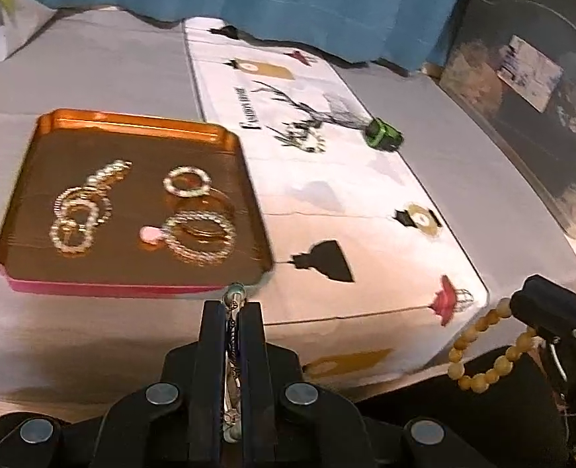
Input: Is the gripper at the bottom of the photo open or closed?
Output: Closed, or nearly so
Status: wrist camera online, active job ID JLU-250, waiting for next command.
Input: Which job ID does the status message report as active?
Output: The active job ID is JLU-250.
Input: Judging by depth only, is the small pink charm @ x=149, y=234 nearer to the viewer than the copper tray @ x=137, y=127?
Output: Yes
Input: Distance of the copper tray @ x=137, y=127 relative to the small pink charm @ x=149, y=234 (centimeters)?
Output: 17.8 cm
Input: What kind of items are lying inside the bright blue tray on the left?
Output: The tray on the left is brown with an orange rim, not bright blue, and it holds beaded loops.
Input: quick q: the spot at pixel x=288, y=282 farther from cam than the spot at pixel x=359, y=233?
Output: No
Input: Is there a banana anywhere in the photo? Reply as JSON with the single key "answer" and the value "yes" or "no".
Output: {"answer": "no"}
